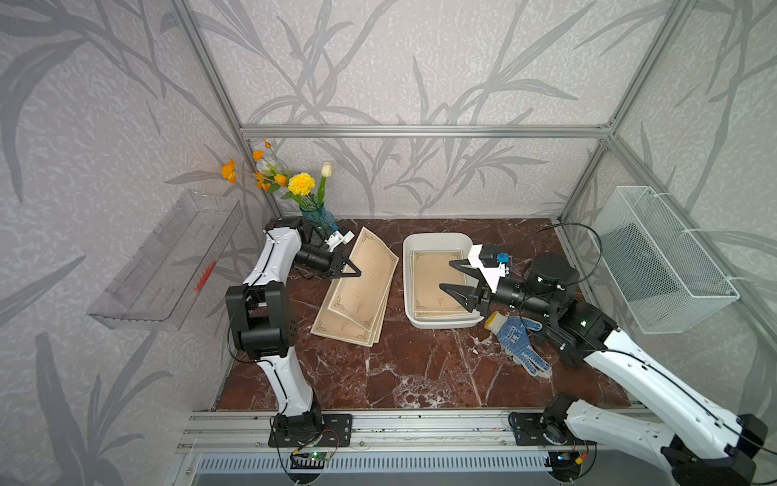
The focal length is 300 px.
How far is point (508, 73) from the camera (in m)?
0.85
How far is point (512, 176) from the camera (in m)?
1.13
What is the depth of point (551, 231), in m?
1.20
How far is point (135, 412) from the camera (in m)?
0.63
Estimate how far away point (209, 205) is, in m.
0.89
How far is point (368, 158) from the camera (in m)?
1.07
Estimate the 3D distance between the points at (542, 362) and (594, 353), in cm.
44.4
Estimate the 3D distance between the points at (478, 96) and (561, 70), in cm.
23.3
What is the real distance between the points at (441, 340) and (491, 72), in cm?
79.9
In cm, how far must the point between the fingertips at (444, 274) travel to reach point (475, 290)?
8.6
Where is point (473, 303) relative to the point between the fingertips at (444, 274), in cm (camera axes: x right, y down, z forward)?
4.5, 4.6, -6.0
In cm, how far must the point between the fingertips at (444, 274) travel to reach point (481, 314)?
10.5
